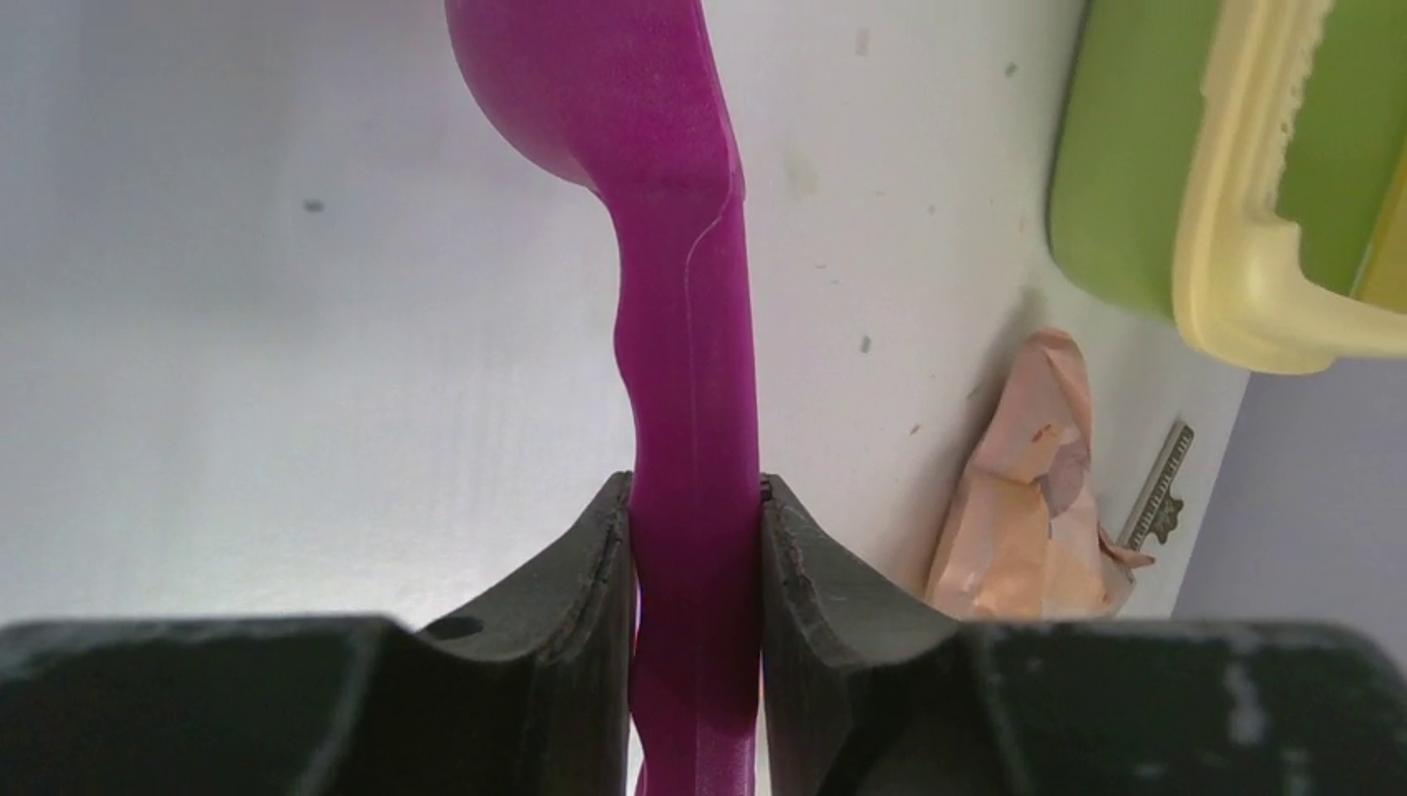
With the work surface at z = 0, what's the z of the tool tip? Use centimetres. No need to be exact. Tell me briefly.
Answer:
The tool tip's height over the work surface is 6 cm.
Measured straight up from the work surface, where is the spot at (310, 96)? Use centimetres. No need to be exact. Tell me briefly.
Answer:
Relative to the work surface, the height of the spot at (310, 96) is 0 cm.
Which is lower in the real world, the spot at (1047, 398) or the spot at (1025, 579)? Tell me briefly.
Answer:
Of the spot at (1047, 398) and the spot at (1025, 579), the spot at (1047, 398) is lower.
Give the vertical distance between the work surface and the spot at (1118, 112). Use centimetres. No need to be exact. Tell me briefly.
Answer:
The spot at (1118, 112) is 3 cm above the work surface.
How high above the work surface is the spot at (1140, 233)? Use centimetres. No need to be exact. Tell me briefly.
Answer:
Measured up from the work surface, the spot at (1140, 233) is at 5 cm.
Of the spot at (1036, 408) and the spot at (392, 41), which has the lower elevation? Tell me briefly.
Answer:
The one that's lower is the spot at (392, 41).
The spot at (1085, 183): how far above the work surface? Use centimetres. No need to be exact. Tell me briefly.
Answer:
Relative to the work surface, the height of the spot at (1085, 183) is 2 cm.
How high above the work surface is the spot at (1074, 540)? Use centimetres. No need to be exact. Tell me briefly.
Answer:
Measured up from the work surface, the spot at (1074, 540) is at 4 cm.
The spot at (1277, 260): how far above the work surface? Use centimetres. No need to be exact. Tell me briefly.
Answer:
Relative to the work surface, the height of the spot at (1277, 260) is 10 cm.
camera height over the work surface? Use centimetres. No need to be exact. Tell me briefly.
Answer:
The lens's height over the work surface is 17 cm.
